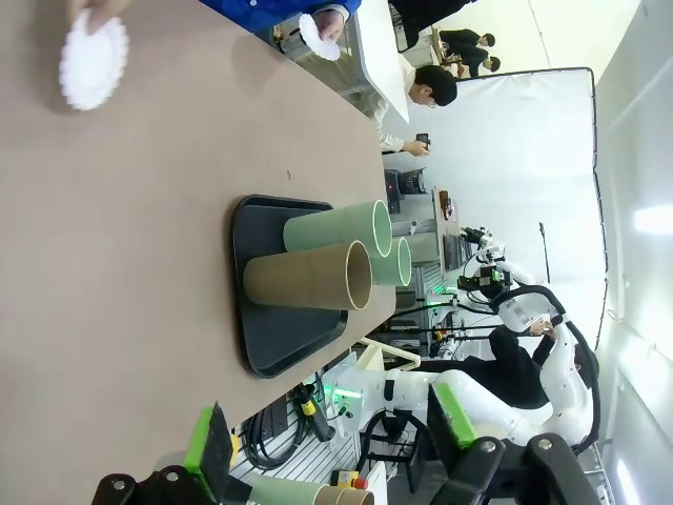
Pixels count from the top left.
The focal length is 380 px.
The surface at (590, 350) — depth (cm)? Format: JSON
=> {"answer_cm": 86.2}
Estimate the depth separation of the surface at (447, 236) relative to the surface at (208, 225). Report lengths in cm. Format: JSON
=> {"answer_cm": 180.2}
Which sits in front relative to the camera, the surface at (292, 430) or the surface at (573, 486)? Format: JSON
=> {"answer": "surface at (573, 486)"}
